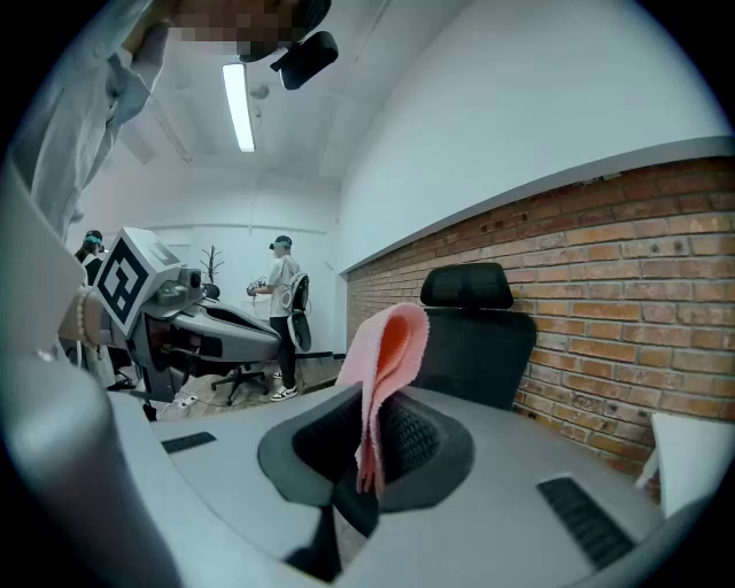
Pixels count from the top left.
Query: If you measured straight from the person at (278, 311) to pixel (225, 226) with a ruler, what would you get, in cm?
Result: Around 184.6 cm, point to point.
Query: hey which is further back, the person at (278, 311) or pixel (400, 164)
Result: The person at (278, 311), it's more distant.
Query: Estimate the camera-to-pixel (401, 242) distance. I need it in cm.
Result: Pixel (401, 242) sits about 117.8 cm away.
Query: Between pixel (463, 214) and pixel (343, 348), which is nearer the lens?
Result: The closer one is pixel (463, 214).
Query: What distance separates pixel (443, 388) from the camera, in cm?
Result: Around 64.1 cm.
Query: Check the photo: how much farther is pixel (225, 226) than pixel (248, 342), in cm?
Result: Something like 199.1 cm.
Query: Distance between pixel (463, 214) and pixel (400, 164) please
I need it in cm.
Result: Straight line: 74.1 cm.
